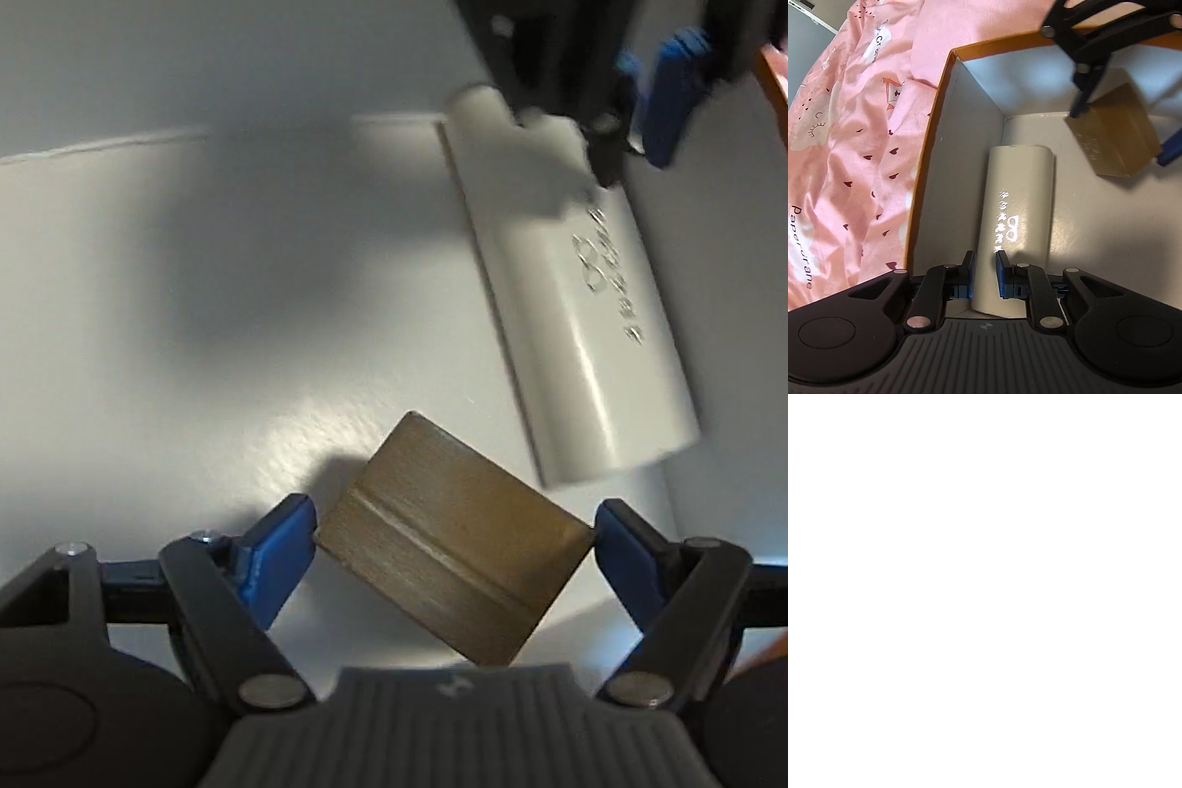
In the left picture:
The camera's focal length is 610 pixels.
As far as I can tell, the gold box at pixel (x=455, y=538) is 137 millimeters from the camera.
The direct distance between the big white carton at pixel (x=53, y=268) and the white case at pixel (x=586, y=317) works out to 193 millimeters.
In camera coordinates, the big white carton at pixel (x=53, y=268) has a depth of 193 millimeters.
